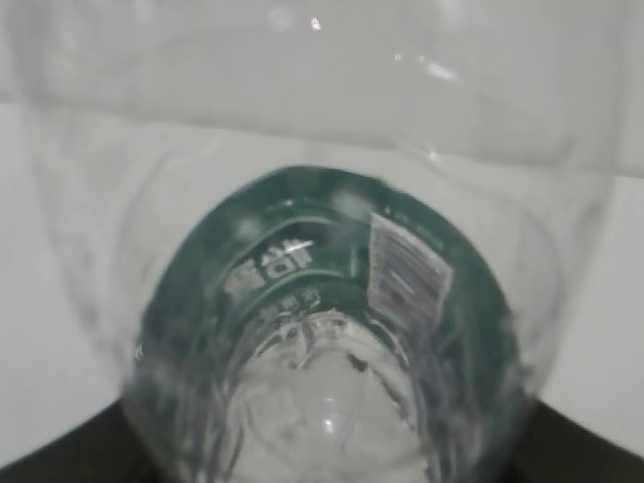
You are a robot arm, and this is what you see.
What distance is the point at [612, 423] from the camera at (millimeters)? 296 millimeters.
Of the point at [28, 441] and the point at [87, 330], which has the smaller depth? The point at [28, 441].
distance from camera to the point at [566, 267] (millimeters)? 396 millimeters.
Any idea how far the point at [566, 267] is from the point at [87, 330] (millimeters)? 362 millimeters.
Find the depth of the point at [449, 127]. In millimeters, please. 483 millimeters.
